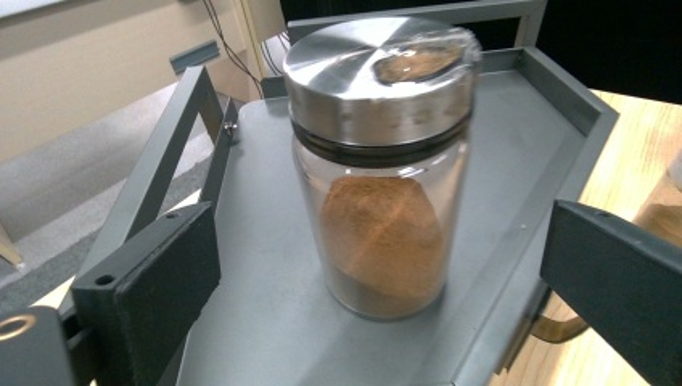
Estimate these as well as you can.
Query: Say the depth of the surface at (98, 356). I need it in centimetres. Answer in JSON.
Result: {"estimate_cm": 5.9}
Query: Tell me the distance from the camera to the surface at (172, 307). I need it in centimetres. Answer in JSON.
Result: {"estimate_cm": 7.3}
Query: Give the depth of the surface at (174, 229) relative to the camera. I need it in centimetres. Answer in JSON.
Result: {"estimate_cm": 7.7}
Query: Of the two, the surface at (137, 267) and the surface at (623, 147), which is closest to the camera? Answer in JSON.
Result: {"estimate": "surface at (137, 267)"}
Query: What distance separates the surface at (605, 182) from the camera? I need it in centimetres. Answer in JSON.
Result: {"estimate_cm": 37.4}
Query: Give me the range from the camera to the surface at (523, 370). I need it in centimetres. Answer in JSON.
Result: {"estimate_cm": 23.3}
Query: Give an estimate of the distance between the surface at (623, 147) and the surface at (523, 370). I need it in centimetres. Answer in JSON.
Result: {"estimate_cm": 34.0}
